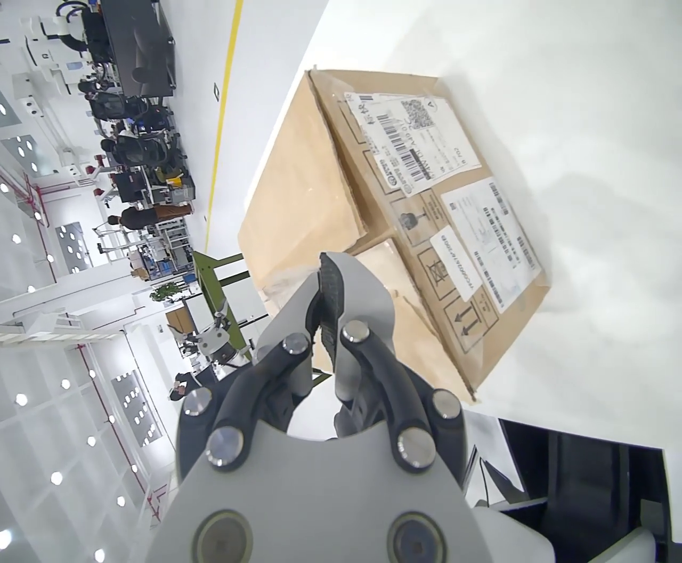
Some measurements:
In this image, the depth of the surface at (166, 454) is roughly 563.6 cm.
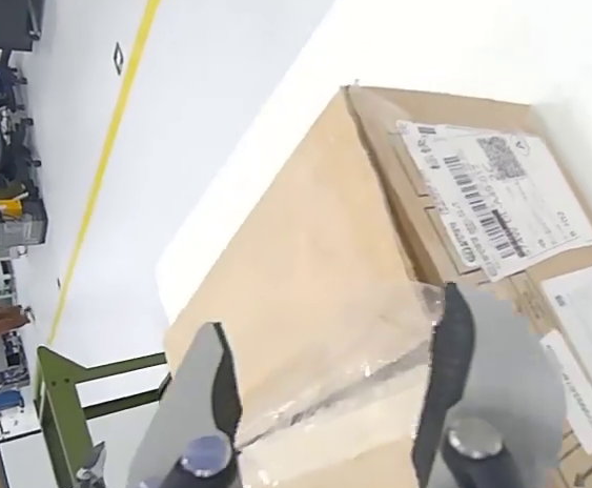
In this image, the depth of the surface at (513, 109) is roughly 30.4 cm.
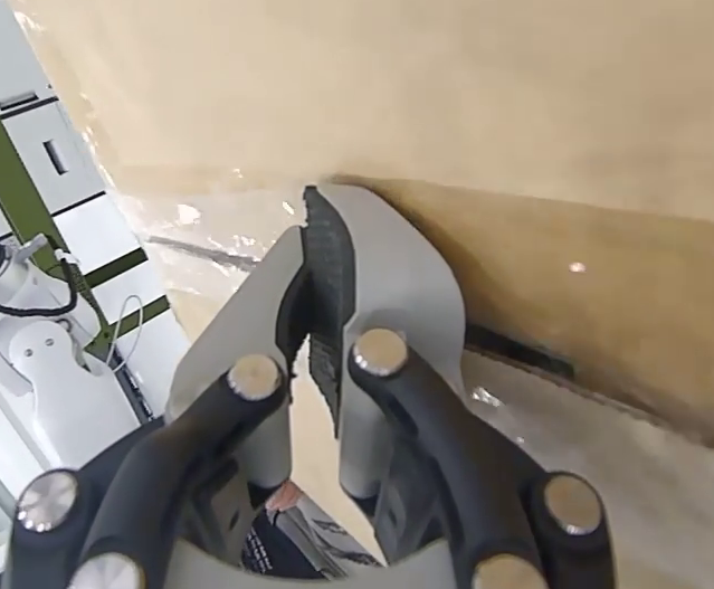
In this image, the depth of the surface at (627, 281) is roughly 8.2 cm.
